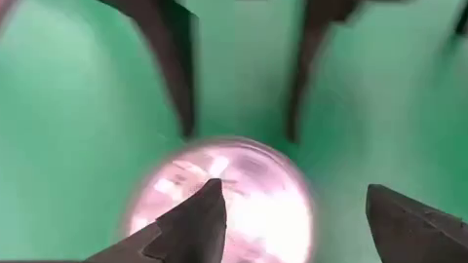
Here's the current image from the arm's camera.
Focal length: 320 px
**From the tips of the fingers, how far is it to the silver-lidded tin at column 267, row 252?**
5.3 cm

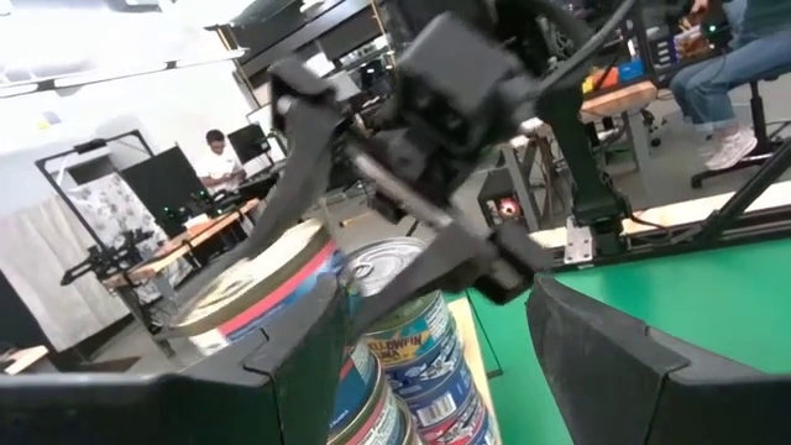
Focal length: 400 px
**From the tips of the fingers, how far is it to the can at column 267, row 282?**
9.8 cm

